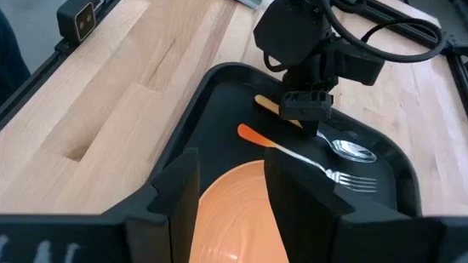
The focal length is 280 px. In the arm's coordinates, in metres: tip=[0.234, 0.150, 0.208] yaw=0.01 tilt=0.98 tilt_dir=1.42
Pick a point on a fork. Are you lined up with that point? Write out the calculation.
Fork: at (362, 185)
Where the gripper would land if it went straight down: (167, 243)
Offset right in the picture ≈ 0.273 m
Offset up in the picture ≈ 0.085 m
Picture right, in the arm's axes = (cos(yaw), sin(yaw)) = (cos(0.01), sin(0.01)) = (1.000, 0.010)
Picture up, in the arm's axes = (-sin(yaw), cos(yaw)) = (-0.010, 1.000)
Move = offset right · picture right + offset up · picture up = 0.273 · (1.000, 0.010) + 0.085 · (-0.010, 1.000) = (0.272, 0.088) m
New position = tip + move = (0.234, 0.150) + (0.272, 0.088) = (0.506, 0.238) m
Distance to move = √(0.272² + 0.088²) = 0.286 m
Lined up (within 0.02 m)? 0.286 ≥ 0.02, so no
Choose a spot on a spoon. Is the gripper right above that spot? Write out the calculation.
Spoon: at (350, 151)
Where the gripper would land if it went straight down: (167, 243)
Offset right in the picture ≈ 0.263 m
Offset up in the picture ≈ 0.134 m
Picture right, in the arm's axes = (cos(yaw), sin(yaw)) = (cos(0.01), sin(0.01)) = (1.000, 0.010)
Picture up, in the arm's axes = (-sin(yaw), cos(yaw)) = (-0.010, 1.000)
Move = offset right · picture right + offset up · picture up = 0.263 · (1.000, 0.010) + 0.134 · (-0.010, 1.000) = (0.262, 0.137) m
New position = tip + move = (0.234, 0.150) + (0.262, 0.137) = (0.496, 0.287) m
Distance to move = √(0.262² + 0.137²) = 0.296 m
Lined up (within 0.02 m)? 0.296 ≥ 0.02, so no
